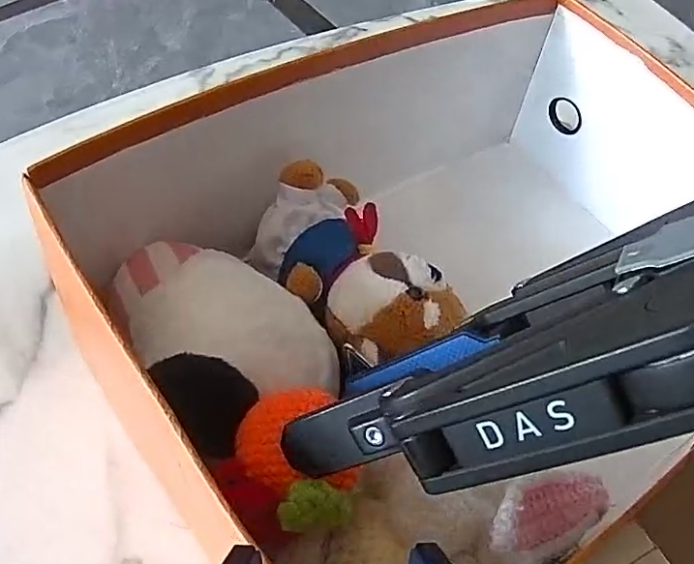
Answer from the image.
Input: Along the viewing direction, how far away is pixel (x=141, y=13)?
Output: about 1.215 m
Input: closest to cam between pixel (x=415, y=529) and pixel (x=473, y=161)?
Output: pixel (x=415, y=529)
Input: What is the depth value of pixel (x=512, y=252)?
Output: about 0.390 m
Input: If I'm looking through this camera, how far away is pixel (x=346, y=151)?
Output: about 0.349 m
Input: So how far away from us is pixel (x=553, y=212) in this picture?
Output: about 0.415 m
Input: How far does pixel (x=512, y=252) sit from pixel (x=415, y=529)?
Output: about 0.210 m
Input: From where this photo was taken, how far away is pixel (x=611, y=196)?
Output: about 0.402 m
